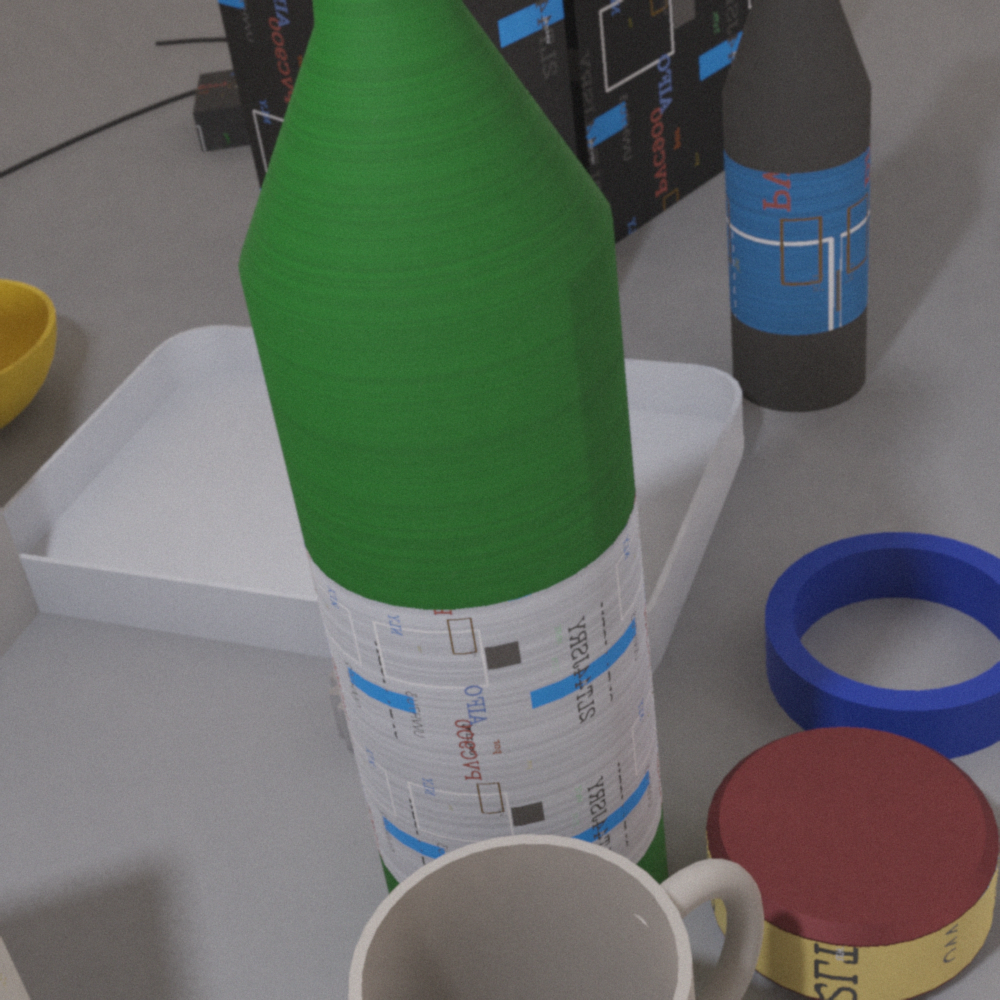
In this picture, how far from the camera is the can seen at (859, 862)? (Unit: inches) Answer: 18.0 inches
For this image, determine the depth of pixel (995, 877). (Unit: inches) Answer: 18.0 inches
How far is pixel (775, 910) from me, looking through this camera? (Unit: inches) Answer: 17.7 inches
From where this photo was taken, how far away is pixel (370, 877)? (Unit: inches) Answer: 20.5 inches
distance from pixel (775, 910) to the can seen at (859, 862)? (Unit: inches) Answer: 1.2 inches
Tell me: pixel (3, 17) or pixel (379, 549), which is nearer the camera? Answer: pixel (379, 549)
